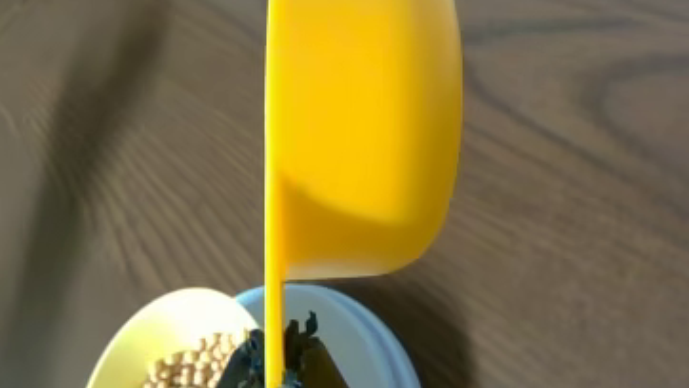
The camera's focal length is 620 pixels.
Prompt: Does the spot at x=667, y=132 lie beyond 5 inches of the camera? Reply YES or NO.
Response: YES

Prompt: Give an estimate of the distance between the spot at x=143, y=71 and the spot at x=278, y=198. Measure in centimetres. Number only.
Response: 52.9

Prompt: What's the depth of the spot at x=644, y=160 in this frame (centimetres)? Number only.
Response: 30.0

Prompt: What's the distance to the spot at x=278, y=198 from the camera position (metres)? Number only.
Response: 0.087

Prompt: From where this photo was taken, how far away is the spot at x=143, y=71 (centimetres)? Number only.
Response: 56.9

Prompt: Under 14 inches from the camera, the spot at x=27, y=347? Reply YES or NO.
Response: NO

